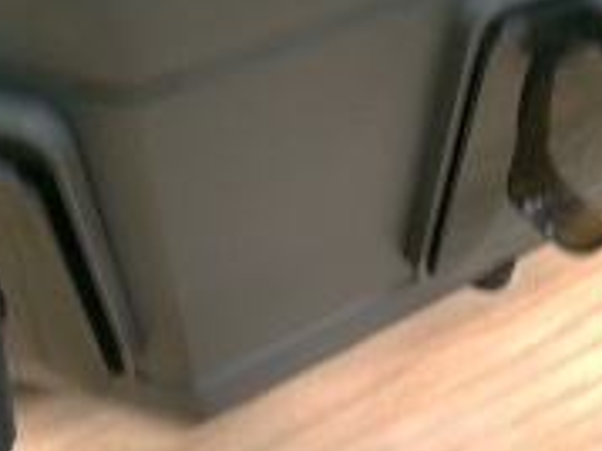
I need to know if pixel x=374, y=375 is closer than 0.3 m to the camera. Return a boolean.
True

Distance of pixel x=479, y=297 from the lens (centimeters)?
~22 cm.

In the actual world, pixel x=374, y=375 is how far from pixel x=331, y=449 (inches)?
~1 in.

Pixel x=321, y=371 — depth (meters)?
~0.20 m.

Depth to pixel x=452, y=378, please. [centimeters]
~20 cm.

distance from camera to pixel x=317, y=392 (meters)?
~0.20 m.

